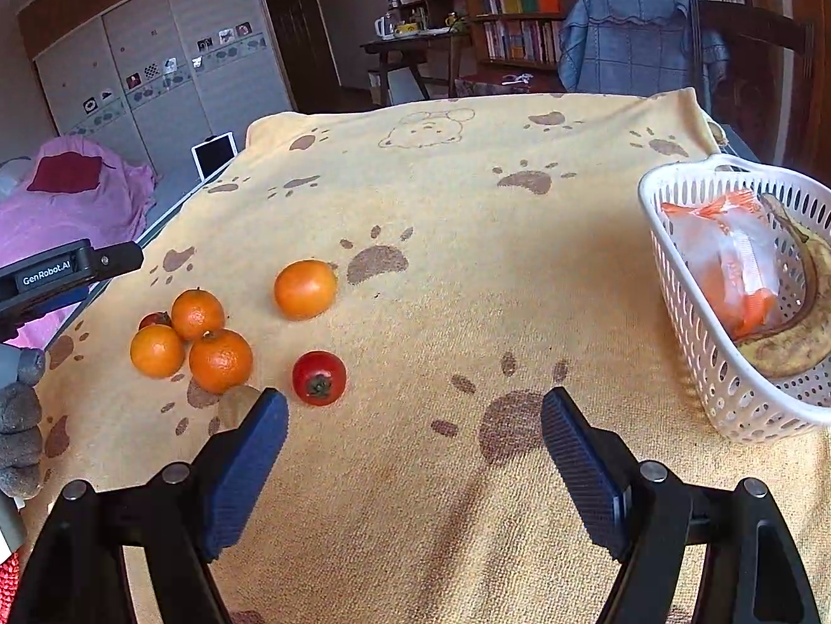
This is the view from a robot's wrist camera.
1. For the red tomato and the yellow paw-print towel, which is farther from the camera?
The yellow paw-print towel lies farther out.
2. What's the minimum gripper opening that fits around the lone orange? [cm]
4.3cm wide.
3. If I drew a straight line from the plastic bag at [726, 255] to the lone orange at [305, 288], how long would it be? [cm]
Estimated: 23.8cm.
